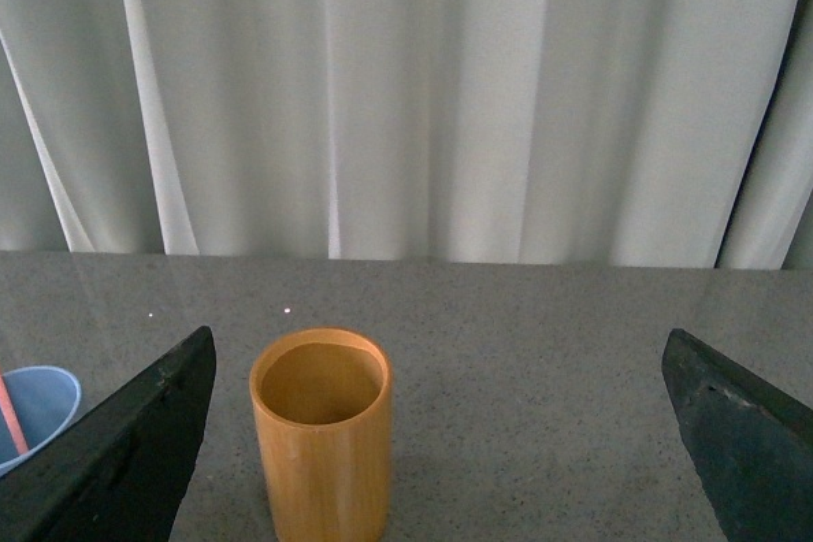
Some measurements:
Q1. Along the approach axis only, how far from the fingertips to the blue cup?
A1. around 6.9 in

Q2. Can you confirm the blue cup lies to the right of the end effector? Return a boolean.
A2. false

Q3. What is the vertical displacement of the blue cup from the gripper axis in the end effector's frame?
A3. down 8.1 in

